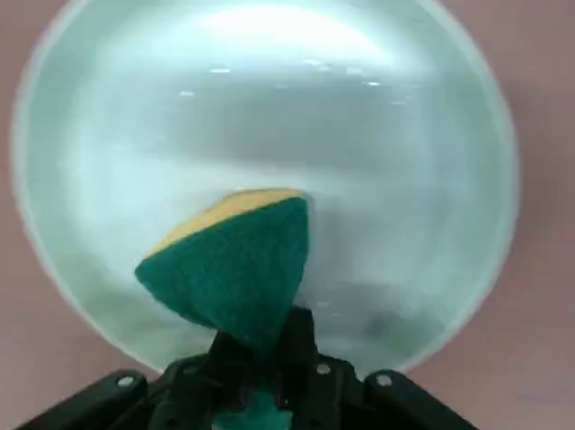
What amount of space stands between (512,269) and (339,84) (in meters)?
0.109

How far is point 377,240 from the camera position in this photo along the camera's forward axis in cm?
14.9

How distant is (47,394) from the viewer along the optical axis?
209mm

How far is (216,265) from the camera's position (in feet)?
0.413

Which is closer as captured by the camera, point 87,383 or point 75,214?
point 75,214

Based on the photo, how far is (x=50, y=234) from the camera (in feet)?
0.474

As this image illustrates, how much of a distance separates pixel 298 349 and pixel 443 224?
0.075 metres

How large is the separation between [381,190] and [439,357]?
9.5 centimetres

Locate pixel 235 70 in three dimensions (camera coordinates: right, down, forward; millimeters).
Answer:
(-19, -52, 128)

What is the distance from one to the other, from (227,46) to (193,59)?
0.013 meters

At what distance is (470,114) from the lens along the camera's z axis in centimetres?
11.7

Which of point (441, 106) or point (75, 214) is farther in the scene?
point (75, 214)

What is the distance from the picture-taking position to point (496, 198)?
0.123 metres

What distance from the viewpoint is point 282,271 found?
12.8 cm

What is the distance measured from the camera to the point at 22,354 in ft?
0.647

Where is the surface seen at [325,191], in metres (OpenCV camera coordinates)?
(0.015, -0.009, 0.143)

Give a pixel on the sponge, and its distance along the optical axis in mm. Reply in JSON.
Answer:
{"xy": [235, 266], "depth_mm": 126}

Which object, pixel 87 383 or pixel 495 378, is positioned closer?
pixel 495 378
